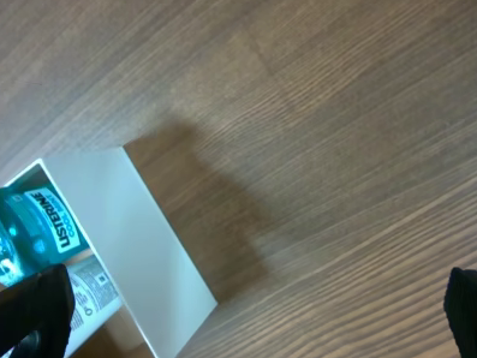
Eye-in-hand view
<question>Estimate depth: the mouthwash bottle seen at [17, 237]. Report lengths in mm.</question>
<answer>270mm</answer>
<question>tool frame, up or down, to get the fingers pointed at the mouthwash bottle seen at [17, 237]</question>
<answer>Down</answer>
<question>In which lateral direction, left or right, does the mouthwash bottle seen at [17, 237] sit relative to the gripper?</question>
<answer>Left</answer>
